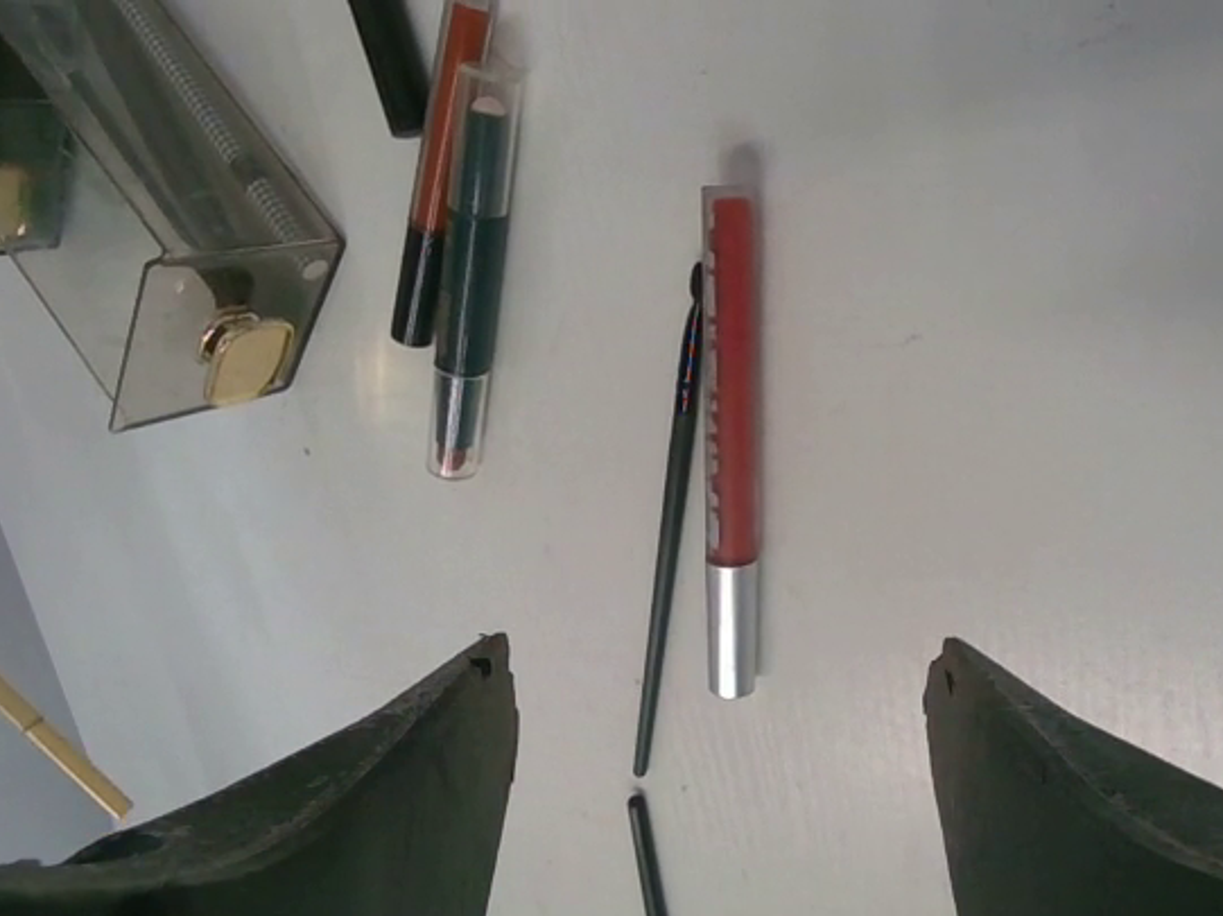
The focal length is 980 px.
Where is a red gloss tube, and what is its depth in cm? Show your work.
Pixel: (733, 329)
Endpoints: (730, 186), (734, 697)
Apparent size = sqrt((734 - 730)^2 + (697 - 186)^2) = 511 px
Physical size ≈ 13.2 cm
Depth = focal length * physical size / apparent size = 980 * 13.2 / 511 = 25.3 cm
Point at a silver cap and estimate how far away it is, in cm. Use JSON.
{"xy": [726, 577], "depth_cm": 25.5}
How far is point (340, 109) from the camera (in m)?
0.305
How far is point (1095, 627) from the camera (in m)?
0.210
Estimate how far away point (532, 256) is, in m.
0.276
